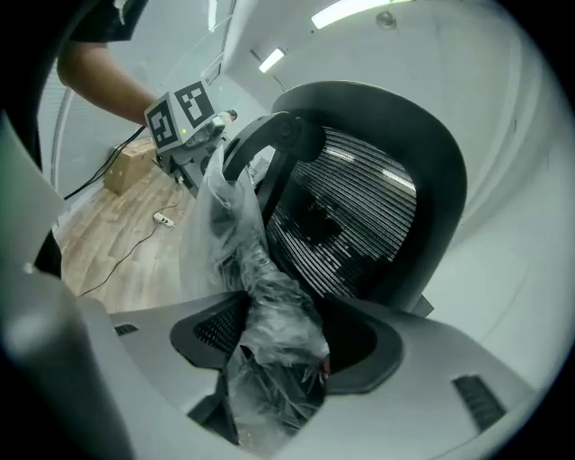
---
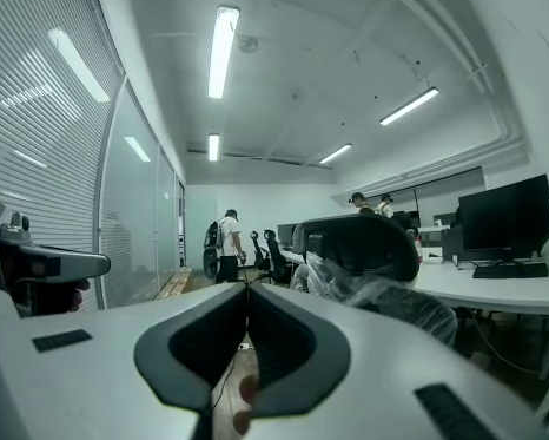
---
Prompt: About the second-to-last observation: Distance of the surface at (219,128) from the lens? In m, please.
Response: Around 0.17 m

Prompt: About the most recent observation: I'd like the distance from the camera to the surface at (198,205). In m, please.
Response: Around 4.64 m

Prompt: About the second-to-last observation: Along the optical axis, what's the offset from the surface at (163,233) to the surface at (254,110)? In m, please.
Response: Around 2.36 m

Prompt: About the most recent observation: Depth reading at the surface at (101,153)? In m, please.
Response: Around 0.79 m

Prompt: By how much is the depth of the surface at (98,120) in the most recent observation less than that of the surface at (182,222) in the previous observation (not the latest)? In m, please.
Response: 0.77 m

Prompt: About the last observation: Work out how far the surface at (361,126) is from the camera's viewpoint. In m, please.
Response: Around 3.99 m

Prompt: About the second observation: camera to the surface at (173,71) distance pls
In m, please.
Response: Around 1.95 m

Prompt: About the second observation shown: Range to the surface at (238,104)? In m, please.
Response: Around 3.03 m

